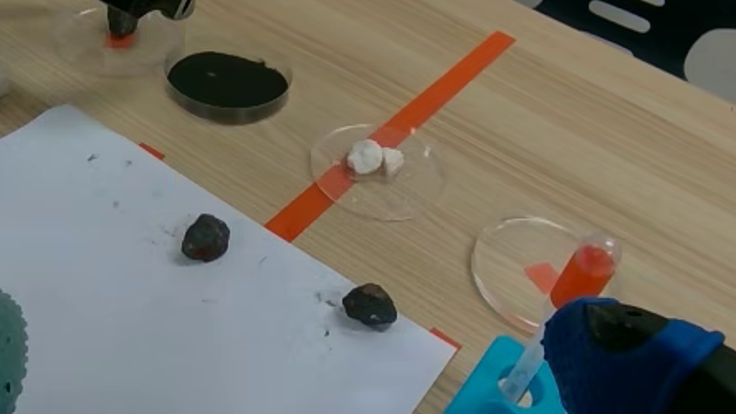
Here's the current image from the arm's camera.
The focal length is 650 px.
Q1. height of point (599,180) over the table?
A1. 0.0 centimeters

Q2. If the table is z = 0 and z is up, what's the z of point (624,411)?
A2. 20.9 centimeters

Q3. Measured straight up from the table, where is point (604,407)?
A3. 20.5 centimeters

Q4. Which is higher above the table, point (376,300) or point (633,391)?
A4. point (633,391)

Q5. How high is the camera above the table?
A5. 28.8 centimeters

